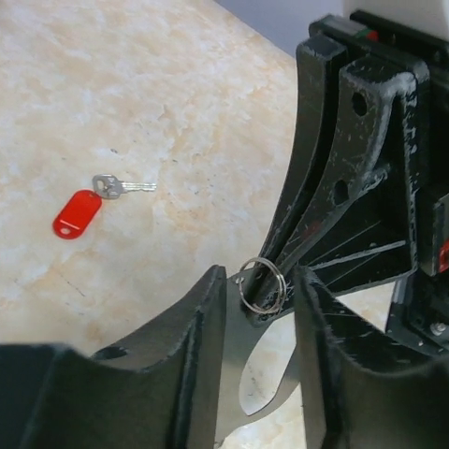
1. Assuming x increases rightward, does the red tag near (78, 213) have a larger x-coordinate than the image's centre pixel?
no
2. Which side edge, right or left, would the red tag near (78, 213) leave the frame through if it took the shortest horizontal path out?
left
